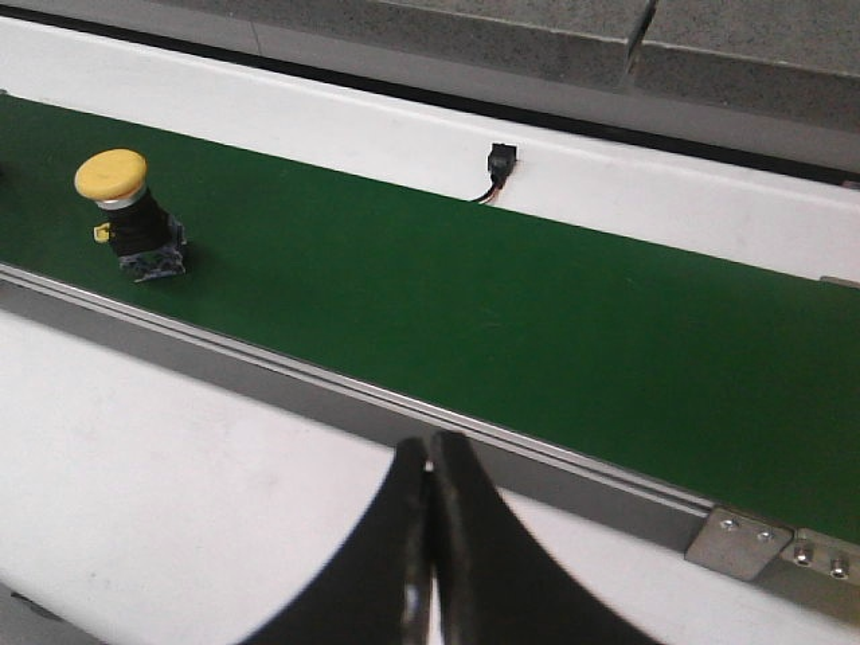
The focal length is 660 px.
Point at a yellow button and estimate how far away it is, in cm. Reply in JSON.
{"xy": [114, 174], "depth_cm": 33.1}
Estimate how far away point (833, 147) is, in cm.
48.9
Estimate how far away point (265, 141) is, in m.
0.597
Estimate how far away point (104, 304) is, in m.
0.405
